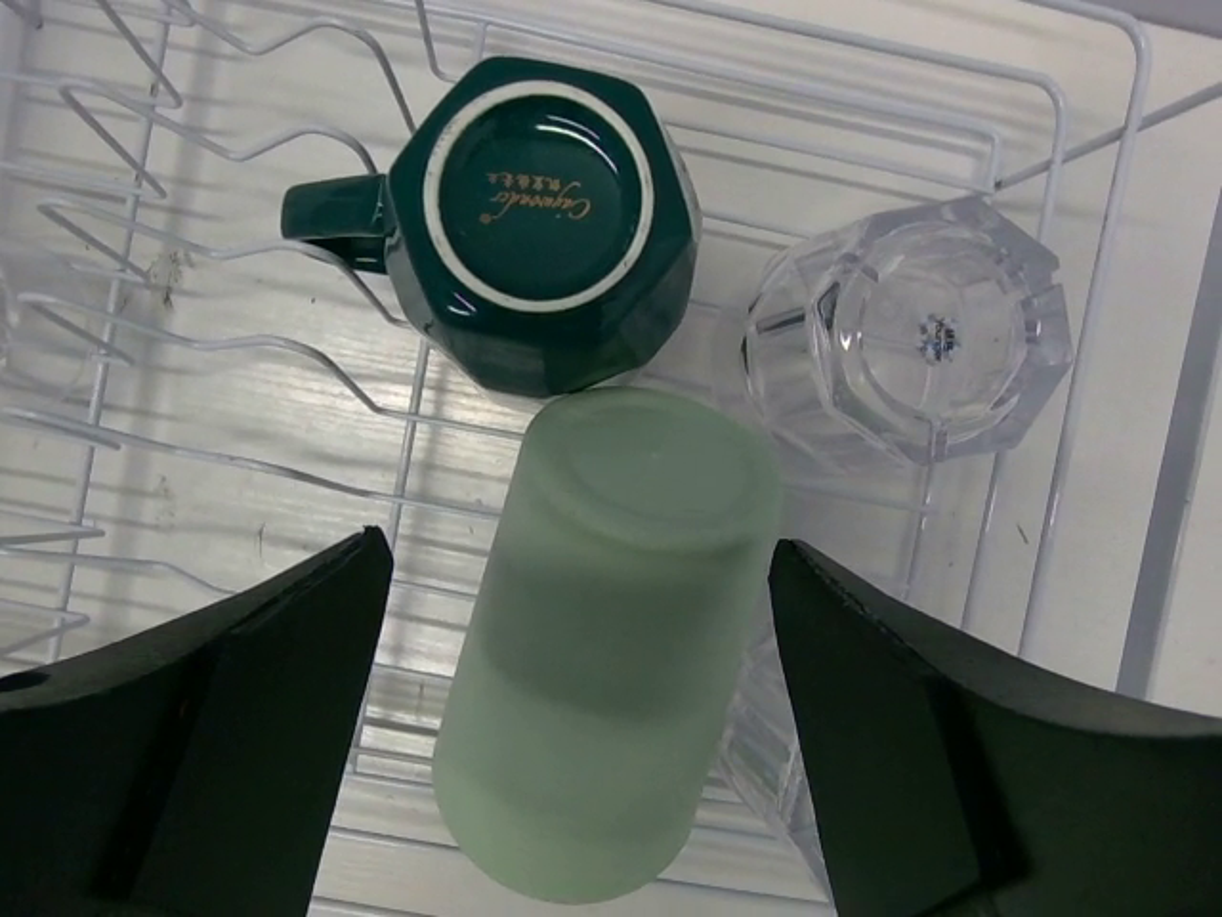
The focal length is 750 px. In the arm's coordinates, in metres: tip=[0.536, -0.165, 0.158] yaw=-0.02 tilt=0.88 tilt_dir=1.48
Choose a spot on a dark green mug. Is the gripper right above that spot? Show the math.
Dark green mug: pixel (531, 224)
Spot straight below the gripper: (576, 545)
Error right in the image ≈ -0.010 m
Error up in the image ≈ 0.066 m
Image right, in the arm's axes = (cos(yaw), sin(yaw)) = (cos(-0.02), sin(-0.02)) = (1.000, -0.020)
Image up, in the arm's axes = (-sin(yaw), cos(yaw)) = (0.020, 1.000)
Move = error right × image right + error up × image up = -0.010 × (1.000, -0.020) + 0.066 × (0.020, 1.000) = (-0.009, 0.066) m
Goal = tip + move = (0.536, -0.165) + (-0.009, 0.066) = (0.527, -0.099) m
Length of the move = √((-0.009)² + 0.066²) = 0.067 m
Lined up (within 0.02 m)? 0.067 ≥ 0.02, so no
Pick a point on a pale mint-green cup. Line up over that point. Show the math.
Pale mint-green cup: pixel (634, 543)
Spot straight below the gripper: (576, 545)
Error right in the image ≈ 0.012 m
Error up in the image ≈ 0.001 m
Image right, in the arm's axes = (cos(yaw), sin(yaw)) = (cos(-0.02), sin(-0.02)) = (1.000, -0.020)
Image up, in the arm's axes = (-sin(yaw), cos(yaw)) = (0.020, 1.000)
Move = error right × image right + error up × image up = 0.012 × (1.000, -0.020) + 0.001 × (0.020, 1.000) = (0.012, 0.001) m
Goal = tip + move = (0.536, -0.165) + (0.012, 0.001) = (0.548, -0.164) m
Length of the move = √(0.012² + 0.001²) = 0.012 m
Lined up already (within 0.02 m)? 0.012 < 0.02, so yes
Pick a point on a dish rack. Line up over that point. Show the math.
Dish rack: pixel (231, 402)
Spot straight below the gripper: (576, 545)
Error right in the image ≈ -0.129 m
Error up in the image ≈ 0.040 m
Image right, in the arm's axes = (cos(yaw), sin(yaw)) = (cos(-0.02), sin(-0.02)) = (1.000, -0.020)
Image up, in the arm's axes = (-sin(yaw), cos(yaw)) = (0.020, 1.000)
Move = error right × image right + error up × image up = -0.129 × (1.000, -0.020) + 0.040 × (0.020, 1.000) = (-0.128, 0.043) m
Goal = tip + move = (0.536, -0.165) + (-0.128, 0.043) = (0.408, -0.122) m
Length of the move = √((-0.128)² + 0.043²) = 0.135 m
Lined up already (within 0.02 m)? 0.135 ≥ 0.02, so no
